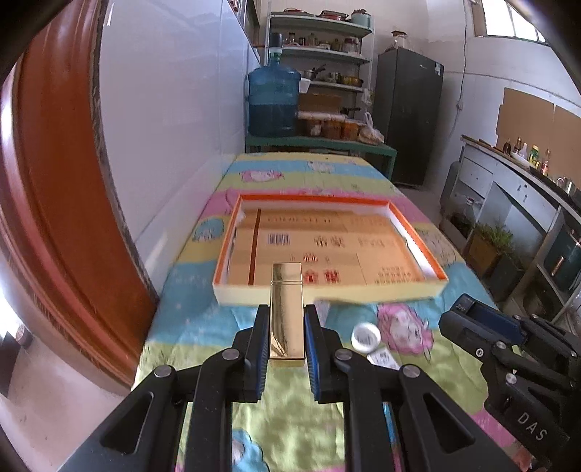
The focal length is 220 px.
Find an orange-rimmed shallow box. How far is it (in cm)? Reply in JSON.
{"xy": [326, 292], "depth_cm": 23.7}
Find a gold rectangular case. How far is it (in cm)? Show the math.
Location: (285, 312)
Edge pixels: (271, 311), (303, 311)
Size in the image = 303 - 271 = 32 px
Physical size ≈ 1.7 cm
Distance from the camera = focal length × physical size / size in the image = 220 × 1.7 / 32 = 11.7 cm
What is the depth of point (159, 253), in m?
0.261
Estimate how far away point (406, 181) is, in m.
2.050
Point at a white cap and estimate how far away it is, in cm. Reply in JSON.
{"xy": [366, 338], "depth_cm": 21.0}
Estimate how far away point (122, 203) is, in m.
0.178
